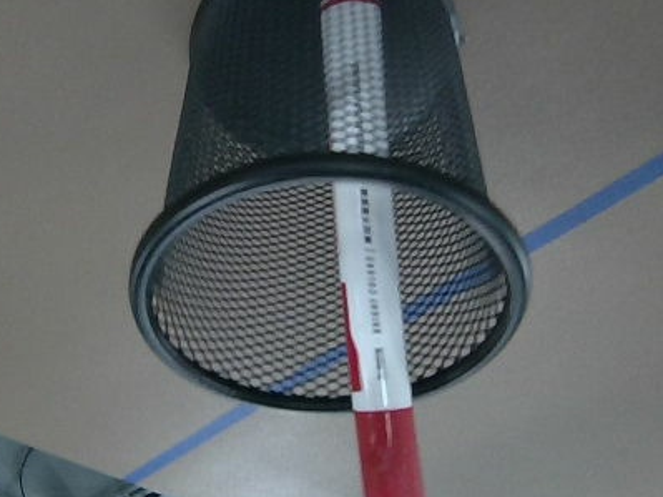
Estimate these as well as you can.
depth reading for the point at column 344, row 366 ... 202 millimeters
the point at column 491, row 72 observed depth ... 250 millimeters
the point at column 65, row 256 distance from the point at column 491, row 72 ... 170 millimeters
